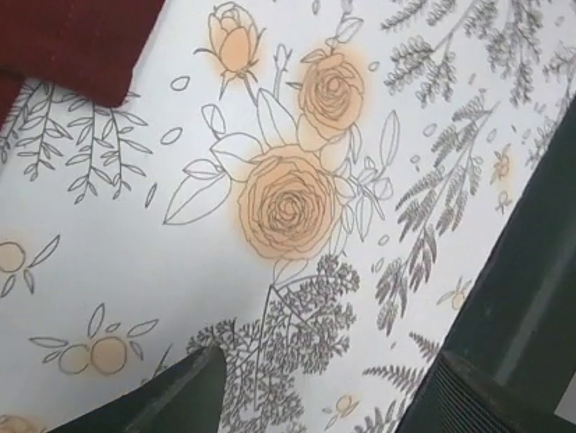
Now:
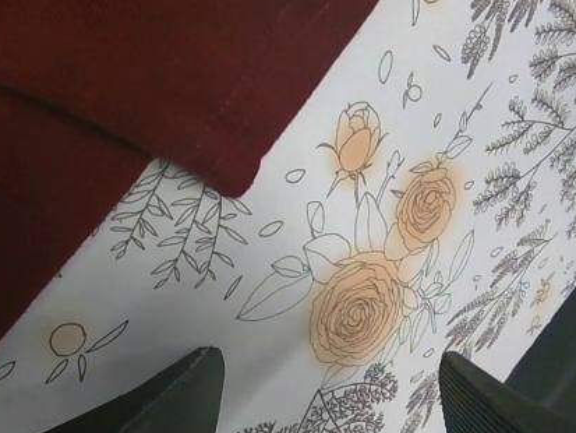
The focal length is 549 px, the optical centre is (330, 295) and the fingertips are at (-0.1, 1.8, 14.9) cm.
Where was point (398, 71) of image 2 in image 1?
out of view
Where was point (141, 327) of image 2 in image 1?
[73, 240]
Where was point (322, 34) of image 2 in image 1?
out of view
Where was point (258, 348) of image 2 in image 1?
[194, 249]
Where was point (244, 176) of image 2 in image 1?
[118, 87]
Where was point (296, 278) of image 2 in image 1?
[212, 180]
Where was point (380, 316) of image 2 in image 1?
[315, 207]
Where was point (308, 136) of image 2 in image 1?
[181, 43]
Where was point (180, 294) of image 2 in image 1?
[101, 206]
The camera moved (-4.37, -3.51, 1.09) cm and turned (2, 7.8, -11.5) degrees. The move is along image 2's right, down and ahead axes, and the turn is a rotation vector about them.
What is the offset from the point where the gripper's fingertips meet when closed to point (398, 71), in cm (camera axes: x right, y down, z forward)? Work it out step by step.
Match in image 1: out of view, so can't triangulate
Estimated depth ≈ 15.3 cm
Right of the camera = (x - centre x) · depth / focal length = (398 - 330) · 15.3 / 549 = 1.9 cm
Down from the camera = (y - centre y) · depth / focal length = (71 - 295) · 15.3 / 549 = -6.2 cm
From the fingertips = (right, down, depth) - fingertips = (1.9, -6.2, 15.3) - (-0.1, 1.8, 14.9) = (2.0, -8.0, 0.4) cm
Between the fingers? no
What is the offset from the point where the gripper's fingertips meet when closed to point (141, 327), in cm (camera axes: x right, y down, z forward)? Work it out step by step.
Match in image 1: (73, 240)
Lens distortion: small
Corrected for the turn = (73, 240) rotated by (-2, -7.8, 11.5) degrees = (-7, 194)
Disparity in x = -7 - 141 = -148 px
Pixels from centre = -7 - 330 = -337 px
Depth = (focal length · move right - pixels from centre · move ahead) / disparity = (549 · (-4.37) - (-337) · 1.09) / (-148) = (-2399.13 - (-367.33)) / (-148) = -2031.8 / (-148) = 13.7 cm
Right of the camera = (x - centre x) · depth / focal length = (141 - 330) · 13.7 / 549 = -4.7 cm
Down from the camera = (y - centre y) · depth / focal length = (327 - 295) · 13.7 / 549 = 0.8 cm
From the fingertips = (right, down, depth) - fingertips = (-4.7, 0.8, 13.7) - (-0.1, 1.8, 14.9) = (-4.6, -1.0, -1.2) cm
Between the fingers? maybe
